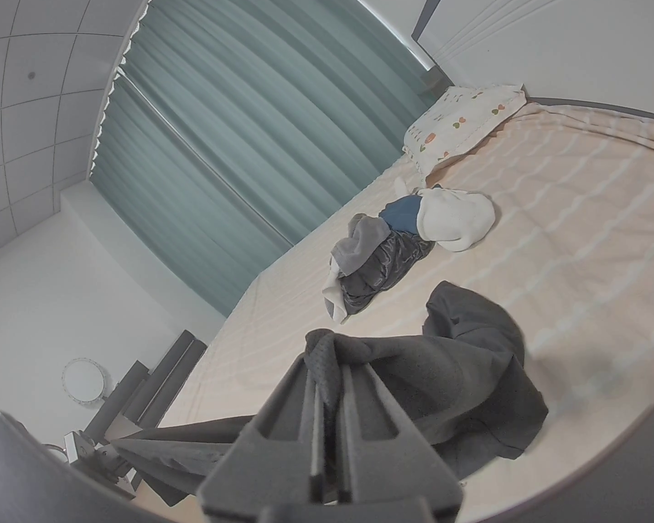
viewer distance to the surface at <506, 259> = 319 millimetres
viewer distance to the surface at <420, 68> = 1159 millimetres
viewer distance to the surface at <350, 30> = 1081 millimetres
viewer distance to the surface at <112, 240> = 2247 millimetres
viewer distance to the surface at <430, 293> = 417 millimetres
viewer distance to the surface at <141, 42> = 1180 millimetres
